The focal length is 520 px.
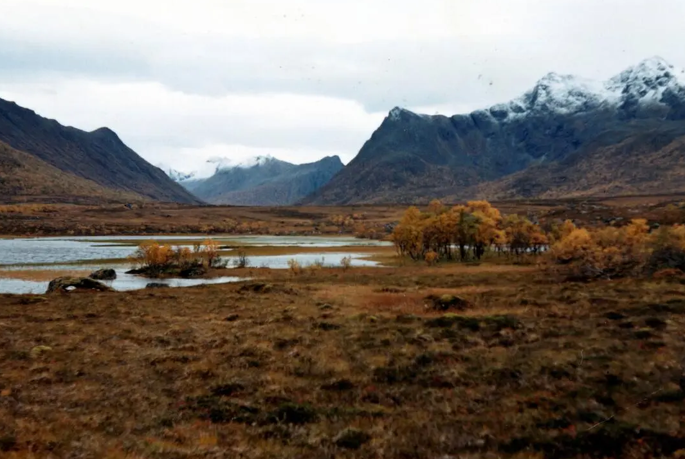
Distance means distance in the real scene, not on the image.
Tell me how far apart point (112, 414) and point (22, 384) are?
252 inches

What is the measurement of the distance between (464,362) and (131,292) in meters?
39.1

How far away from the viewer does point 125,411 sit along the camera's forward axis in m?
16.9

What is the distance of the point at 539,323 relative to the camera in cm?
2997

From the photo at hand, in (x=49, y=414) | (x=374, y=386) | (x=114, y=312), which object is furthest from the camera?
(x=114, y=312)

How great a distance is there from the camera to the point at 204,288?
5608 centimetres

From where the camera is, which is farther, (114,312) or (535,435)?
(114,312)

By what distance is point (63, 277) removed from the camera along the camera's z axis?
56756 mm

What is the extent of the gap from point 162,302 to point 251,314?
11.5m

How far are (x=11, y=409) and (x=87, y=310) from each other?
2330 cm

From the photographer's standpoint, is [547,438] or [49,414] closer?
[547,438]

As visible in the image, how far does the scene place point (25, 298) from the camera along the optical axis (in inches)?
1761

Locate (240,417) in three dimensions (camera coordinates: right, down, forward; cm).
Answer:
(-330, 612, 1661)

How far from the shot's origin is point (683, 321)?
26.9 metres

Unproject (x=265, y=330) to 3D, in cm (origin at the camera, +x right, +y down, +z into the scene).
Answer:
(-474, 619, 3150)

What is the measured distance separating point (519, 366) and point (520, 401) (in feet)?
13.6

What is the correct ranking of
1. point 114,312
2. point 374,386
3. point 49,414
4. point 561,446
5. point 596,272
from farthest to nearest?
point 596,272
point 114,312
point 374,386
point 49,414
point 561,446

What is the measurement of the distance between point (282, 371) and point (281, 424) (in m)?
6.48

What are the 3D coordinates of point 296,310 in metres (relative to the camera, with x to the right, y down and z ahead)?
(-3.52, 6.14, 39.02)

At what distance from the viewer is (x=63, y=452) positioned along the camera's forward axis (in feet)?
43.5

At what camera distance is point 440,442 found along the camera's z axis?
45.3 feet

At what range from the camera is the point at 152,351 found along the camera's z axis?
85.1 feet

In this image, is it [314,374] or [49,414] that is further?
[314,374]
